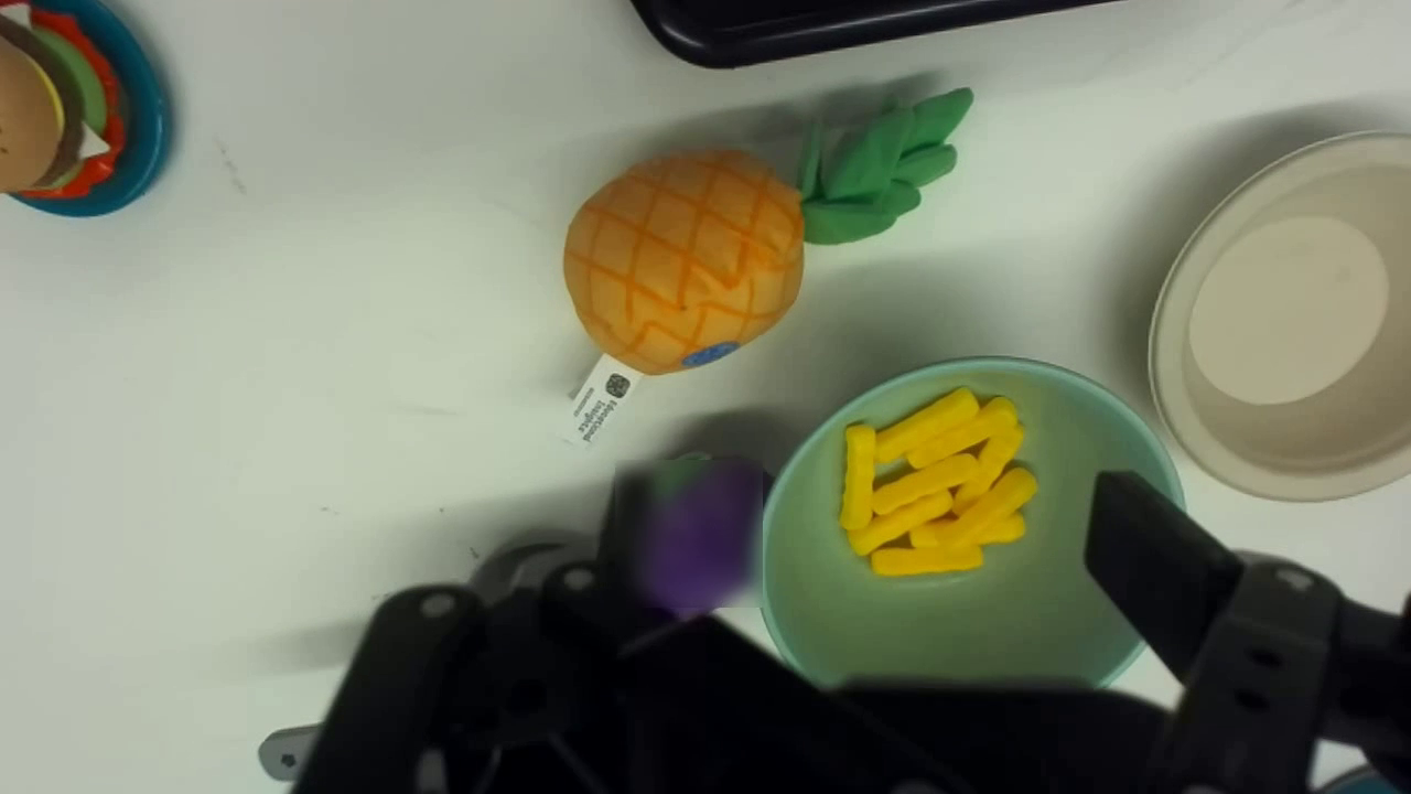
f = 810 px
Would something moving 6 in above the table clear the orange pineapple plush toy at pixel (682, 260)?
yep
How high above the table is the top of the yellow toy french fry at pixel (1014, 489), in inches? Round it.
1 in
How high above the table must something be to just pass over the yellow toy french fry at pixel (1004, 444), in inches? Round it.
1 in
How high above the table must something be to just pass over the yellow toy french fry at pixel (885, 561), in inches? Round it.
1 in
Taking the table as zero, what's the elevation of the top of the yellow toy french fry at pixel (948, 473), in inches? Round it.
1 in
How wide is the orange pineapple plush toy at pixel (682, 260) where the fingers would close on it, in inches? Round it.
4 in
